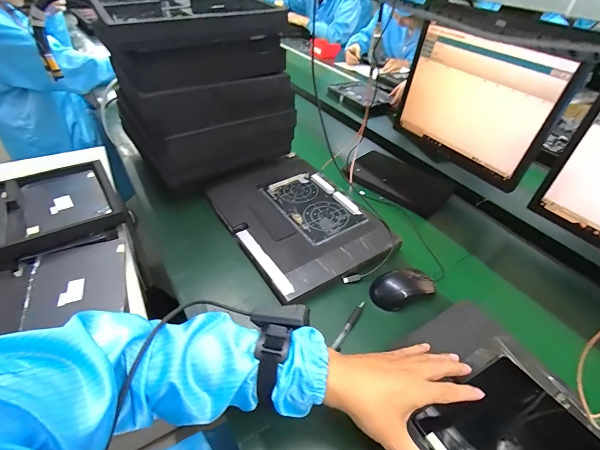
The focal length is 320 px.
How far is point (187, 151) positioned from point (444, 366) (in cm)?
54.6

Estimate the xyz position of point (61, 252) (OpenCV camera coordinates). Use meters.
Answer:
(-0.512, 0.058, 0.686)

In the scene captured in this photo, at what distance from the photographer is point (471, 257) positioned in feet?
2.122

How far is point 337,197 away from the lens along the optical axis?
2.240 ft

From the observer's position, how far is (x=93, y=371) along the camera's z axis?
0.879 feet

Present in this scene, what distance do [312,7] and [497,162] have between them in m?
1.734

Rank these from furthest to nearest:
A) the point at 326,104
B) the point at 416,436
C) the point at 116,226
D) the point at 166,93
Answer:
1. the point at 326,104
2. the point at 116,226
3. the point at 166,93
4. the point at 416,436

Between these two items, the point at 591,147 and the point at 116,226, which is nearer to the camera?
the point at 591,147

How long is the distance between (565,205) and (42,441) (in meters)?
0.831

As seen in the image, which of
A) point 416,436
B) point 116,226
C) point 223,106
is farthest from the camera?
point 116,226

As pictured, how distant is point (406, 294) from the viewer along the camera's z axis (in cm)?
52.1

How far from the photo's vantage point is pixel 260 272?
0.556 metres

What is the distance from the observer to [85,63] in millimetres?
967

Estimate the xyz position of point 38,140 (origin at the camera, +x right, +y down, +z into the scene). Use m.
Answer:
(-0.889, -0.287, 1.088)

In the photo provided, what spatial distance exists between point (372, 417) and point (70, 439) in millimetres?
259

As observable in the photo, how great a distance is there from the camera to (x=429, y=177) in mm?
804

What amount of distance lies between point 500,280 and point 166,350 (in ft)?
1.978

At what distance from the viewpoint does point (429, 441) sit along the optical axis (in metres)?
0.361

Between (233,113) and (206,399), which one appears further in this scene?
(233,113)

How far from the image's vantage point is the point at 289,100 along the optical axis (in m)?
0.683

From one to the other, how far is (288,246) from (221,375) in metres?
0.288

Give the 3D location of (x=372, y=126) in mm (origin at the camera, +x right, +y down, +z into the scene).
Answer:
(272, -371, 1208)
